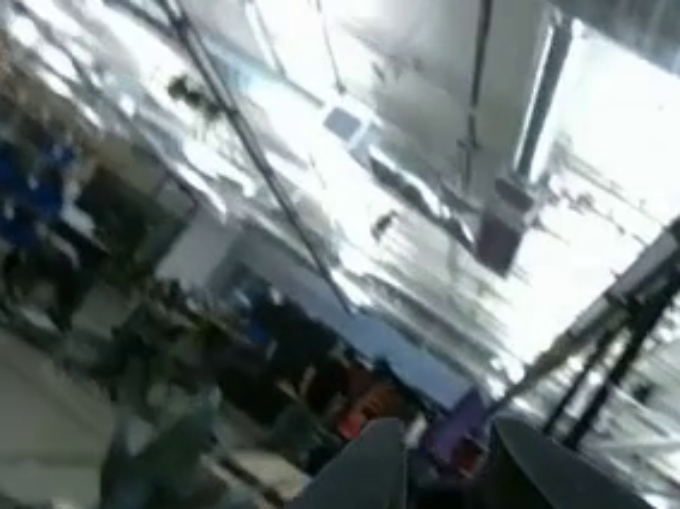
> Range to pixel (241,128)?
5.16 meters.
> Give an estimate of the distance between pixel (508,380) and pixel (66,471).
2.61 meters.
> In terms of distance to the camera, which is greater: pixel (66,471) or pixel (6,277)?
Pixel (6,277).
